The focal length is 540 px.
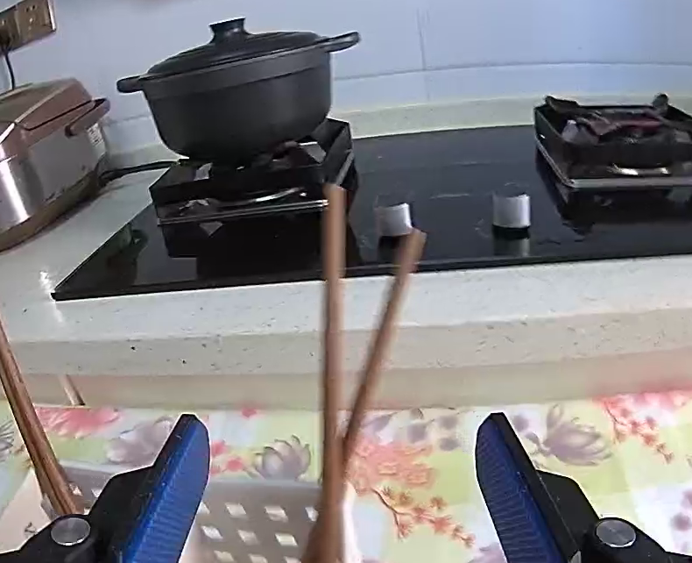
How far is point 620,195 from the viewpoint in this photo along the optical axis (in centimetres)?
50.1

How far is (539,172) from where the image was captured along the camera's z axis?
0.59 m

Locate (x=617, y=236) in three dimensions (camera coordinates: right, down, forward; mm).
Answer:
(235, -40, 428)

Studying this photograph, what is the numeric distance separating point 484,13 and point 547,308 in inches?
24.66

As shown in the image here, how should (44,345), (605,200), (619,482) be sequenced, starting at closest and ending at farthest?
(619,482)
(44,345)
(605,200)

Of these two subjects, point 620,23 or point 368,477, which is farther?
point 620,23

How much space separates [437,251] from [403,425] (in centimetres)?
14.5

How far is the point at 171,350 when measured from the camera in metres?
0.41

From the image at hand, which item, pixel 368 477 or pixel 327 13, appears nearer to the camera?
pixel 368 477

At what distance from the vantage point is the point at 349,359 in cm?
38.6

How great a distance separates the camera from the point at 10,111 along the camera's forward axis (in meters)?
0.66

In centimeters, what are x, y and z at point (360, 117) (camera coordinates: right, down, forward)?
(2.4, -27.4, 87.6)

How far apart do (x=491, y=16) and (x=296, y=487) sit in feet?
2.70

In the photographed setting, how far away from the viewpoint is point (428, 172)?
638 mm

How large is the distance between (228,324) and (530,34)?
70.0cm

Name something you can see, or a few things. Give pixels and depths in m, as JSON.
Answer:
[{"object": "floral tablecloth", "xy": [667, 502], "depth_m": 0.294}, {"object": "white perforated utensil basket", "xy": [266, 538], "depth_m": 0.205}, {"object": "counter", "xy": [512, 311], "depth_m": 0.358}, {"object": "black pot", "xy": [241, 91], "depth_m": 0.533}]

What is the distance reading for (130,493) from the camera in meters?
0.09

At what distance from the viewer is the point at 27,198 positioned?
2.235 feet
